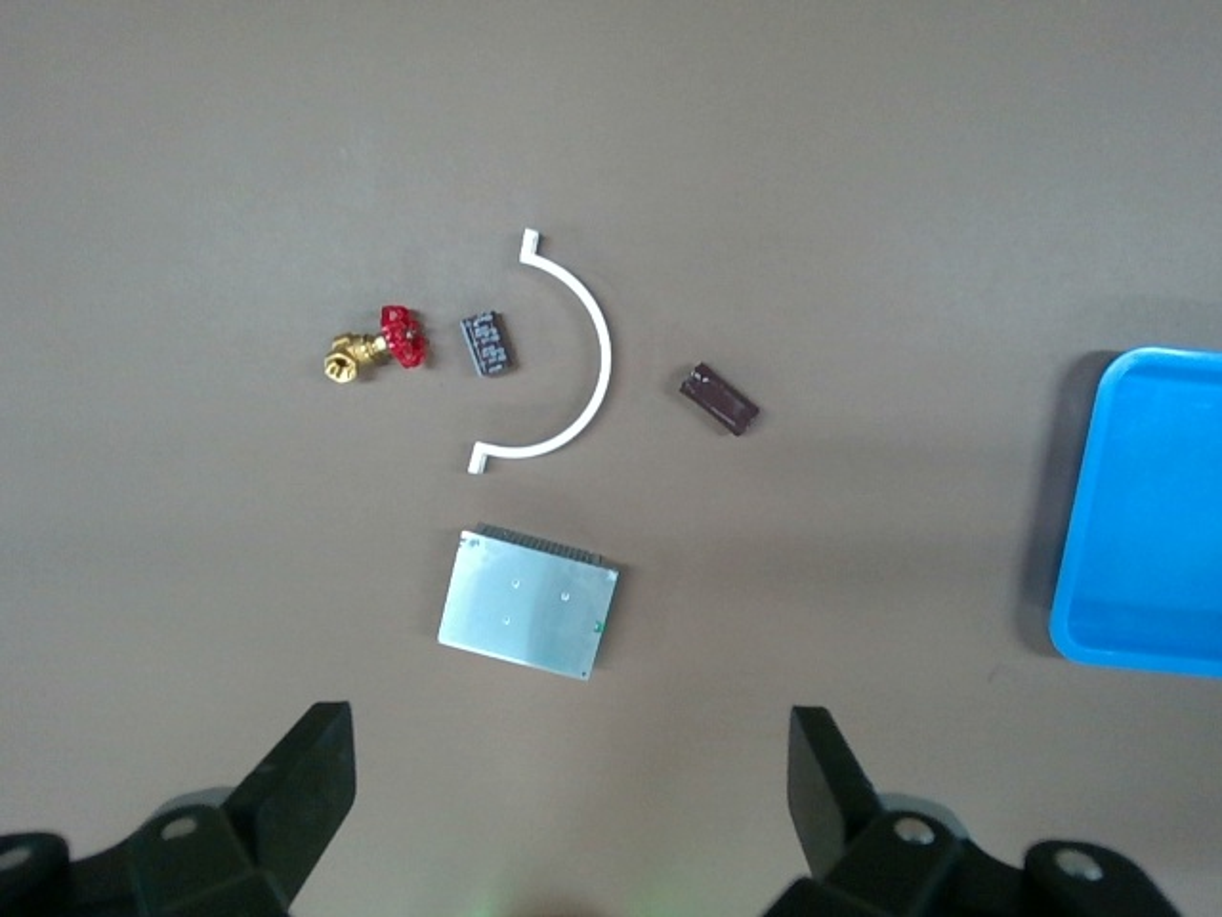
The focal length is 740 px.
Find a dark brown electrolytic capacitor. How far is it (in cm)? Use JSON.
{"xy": [701, 386], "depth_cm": 59.9}
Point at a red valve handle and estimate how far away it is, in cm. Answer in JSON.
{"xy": [401, 325], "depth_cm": 56.6}
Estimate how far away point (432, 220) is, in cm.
59.3
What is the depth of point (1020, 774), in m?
0.664
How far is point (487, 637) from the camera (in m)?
0.613
